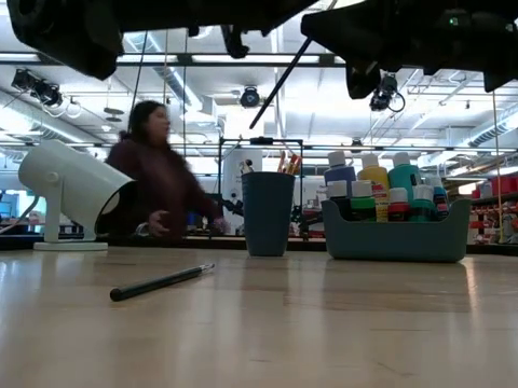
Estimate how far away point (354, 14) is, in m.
0.324
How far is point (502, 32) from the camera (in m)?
0.333
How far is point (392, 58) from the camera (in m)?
0.354
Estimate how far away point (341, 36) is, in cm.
32.1
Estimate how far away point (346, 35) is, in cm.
31.9
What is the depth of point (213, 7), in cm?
29.5
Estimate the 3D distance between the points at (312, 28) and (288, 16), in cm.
4.0
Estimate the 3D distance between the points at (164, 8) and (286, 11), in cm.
11.8
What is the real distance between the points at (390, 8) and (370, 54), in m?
0.054
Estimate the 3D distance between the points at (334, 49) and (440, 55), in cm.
10.2
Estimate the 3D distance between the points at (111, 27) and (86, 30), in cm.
4.7
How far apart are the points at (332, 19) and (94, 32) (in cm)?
20.1
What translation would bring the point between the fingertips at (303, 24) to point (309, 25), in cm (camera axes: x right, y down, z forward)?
0.5, 0.4, -0.6
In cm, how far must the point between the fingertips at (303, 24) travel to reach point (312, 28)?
1.2
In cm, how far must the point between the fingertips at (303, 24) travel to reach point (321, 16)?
1.7
